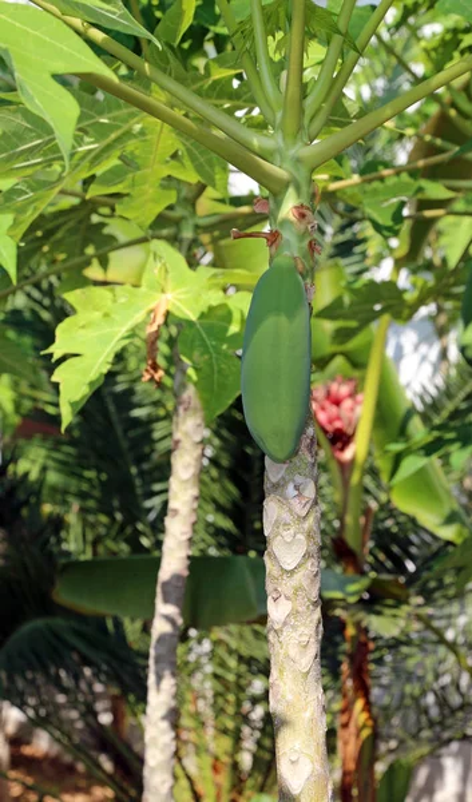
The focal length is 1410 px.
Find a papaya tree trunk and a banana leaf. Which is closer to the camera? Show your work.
Papaya tree trunk: at (171, 594), depth: about 265.7 cm
Banana leaf: at (202, 587), depth: about 330.9 cm
Compare the depths: 265.7 < 330.9
Answer: papaya tree trunk
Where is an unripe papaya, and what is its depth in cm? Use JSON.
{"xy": [276, 360], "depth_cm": 184.3}
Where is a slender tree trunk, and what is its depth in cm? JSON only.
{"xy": [296, 626], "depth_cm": 191.1}
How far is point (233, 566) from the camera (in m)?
3.38
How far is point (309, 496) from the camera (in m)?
1.92
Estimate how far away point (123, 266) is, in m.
3.57
